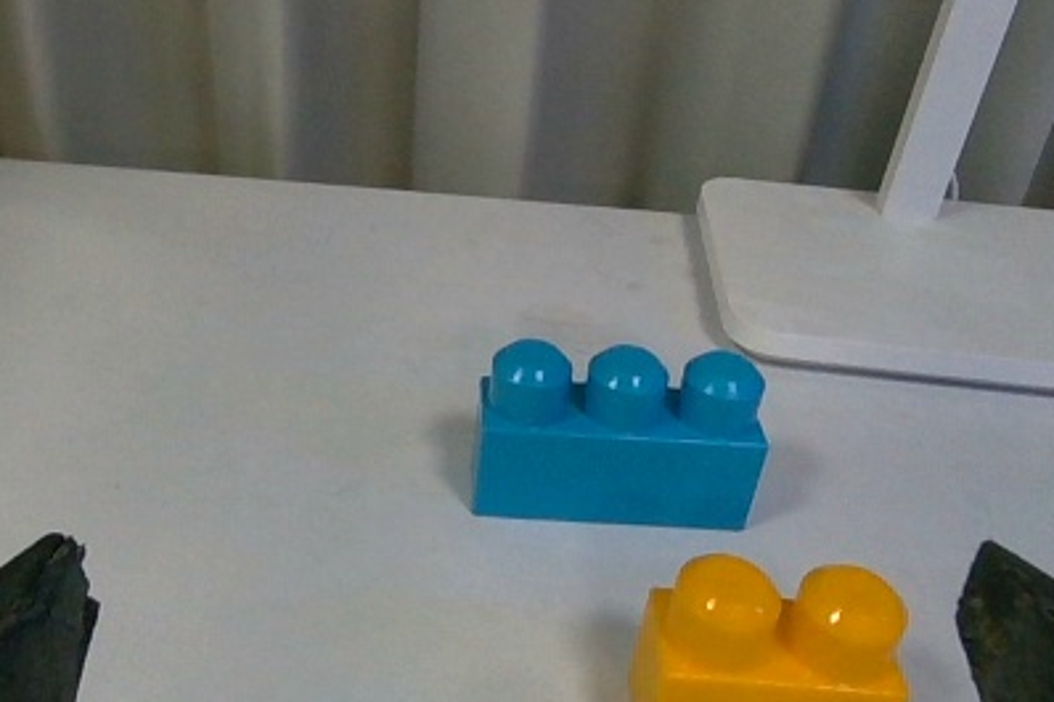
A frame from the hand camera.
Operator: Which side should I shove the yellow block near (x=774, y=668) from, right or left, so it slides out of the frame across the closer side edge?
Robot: left
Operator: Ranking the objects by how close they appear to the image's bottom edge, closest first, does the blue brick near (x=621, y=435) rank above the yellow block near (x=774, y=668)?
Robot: no
